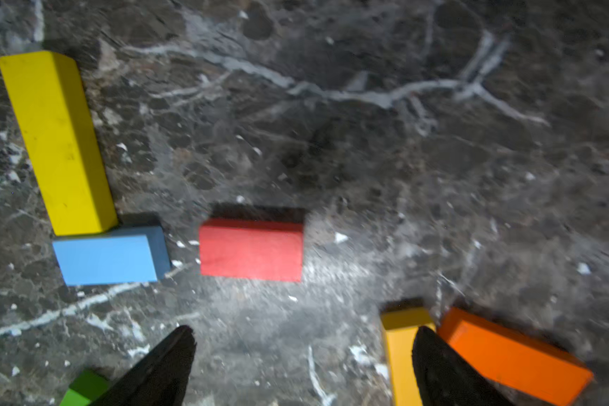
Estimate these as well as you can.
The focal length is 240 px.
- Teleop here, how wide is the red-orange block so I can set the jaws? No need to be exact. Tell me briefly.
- Looks like 3 cm.
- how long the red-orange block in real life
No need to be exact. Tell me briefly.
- Roughly 6 cm at its longest.
